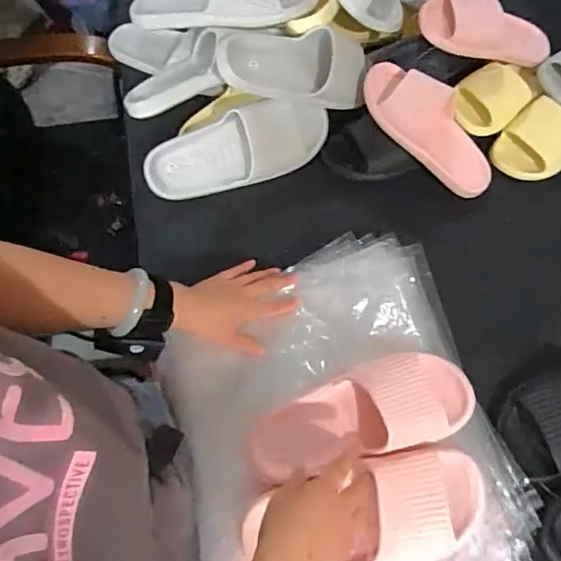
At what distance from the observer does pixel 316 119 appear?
0.734 m

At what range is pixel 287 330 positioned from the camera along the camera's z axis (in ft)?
2.191

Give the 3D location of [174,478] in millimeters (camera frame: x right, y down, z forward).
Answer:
(-84, 163, 462)

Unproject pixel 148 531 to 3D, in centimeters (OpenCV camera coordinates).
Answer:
(-9.5, 18.7, 42.3)

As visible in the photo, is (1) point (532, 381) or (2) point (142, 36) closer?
(1) point (532, 381)

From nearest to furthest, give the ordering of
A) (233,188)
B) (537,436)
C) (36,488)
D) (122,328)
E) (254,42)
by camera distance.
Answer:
(36,488)
(122,328)
(537,436)
(254,42)
(233,188)

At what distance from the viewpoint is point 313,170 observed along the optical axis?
766mm

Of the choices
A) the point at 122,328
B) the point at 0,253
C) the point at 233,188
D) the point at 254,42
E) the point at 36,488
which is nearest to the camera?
the point at 36,488

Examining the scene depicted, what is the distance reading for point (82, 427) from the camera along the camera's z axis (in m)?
0.362

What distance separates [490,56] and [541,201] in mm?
243

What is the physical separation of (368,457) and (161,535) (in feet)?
0.744

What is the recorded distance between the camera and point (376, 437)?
1.797ft

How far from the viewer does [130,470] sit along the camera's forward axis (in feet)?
1.339

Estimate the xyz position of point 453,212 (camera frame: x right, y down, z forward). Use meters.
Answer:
(0.261, -0.103, 0.725)

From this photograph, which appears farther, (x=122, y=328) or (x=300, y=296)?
(x=300, y=296)

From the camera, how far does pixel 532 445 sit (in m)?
0.595

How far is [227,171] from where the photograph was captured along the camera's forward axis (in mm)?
757

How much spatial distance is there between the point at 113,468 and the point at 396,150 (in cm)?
55.7

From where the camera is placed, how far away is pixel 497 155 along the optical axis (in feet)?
2.456

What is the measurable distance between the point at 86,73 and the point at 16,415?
1.736 metres

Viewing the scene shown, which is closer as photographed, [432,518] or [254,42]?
[432,518]

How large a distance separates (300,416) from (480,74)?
567 millimetres

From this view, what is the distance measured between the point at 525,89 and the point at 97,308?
67.6cm
